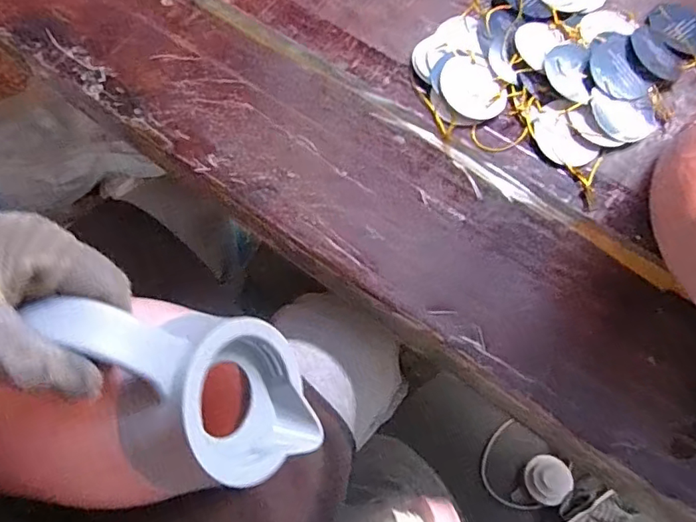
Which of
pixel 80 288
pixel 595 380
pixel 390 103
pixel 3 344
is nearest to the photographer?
pixel 3 344

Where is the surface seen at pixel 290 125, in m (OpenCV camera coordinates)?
(-0.044, -0.102, 0.391)

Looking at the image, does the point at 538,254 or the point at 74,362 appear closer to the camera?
the point at 74,362

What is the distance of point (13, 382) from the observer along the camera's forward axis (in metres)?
0.206

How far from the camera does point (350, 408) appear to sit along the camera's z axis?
14.67 inches

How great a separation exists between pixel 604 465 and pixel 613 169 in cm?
20.2

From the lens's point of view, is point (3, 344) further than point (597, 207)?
No

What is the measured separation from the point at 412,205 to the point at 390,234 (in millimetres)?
28

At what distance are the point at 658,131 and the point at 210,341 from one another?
0.355 metres

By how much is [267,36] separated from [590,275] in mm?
307

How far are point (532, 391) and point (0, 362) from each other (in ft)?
0.932

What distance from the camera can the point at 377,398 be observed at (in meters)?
0.424

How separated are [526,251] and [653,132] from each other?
0.458 feet

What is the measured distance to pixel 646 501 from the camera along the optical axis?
316mm

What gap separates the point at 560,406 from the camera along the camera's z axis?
317 mm

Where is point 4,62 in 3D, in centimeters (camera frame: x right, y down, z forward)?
(-79.9, -46.2, 118.2)

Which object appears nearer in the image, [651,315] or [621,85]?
[651,315]

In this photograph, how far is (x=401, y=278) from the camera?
349 mm

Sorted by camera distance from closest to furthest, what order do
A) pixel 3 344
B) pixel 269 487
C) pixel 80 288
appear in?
1. pixel 3 344
2. pixel 80 288
3. pixel 269 487

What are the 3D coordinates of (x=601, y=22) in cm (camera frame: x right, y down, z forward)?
(20.1, -18.9, 41.6)

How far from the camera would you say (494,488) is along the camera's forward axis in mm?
944

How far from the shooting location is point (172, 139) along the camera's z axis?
15.07 inches

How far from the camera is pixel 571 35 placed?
1.325 feet
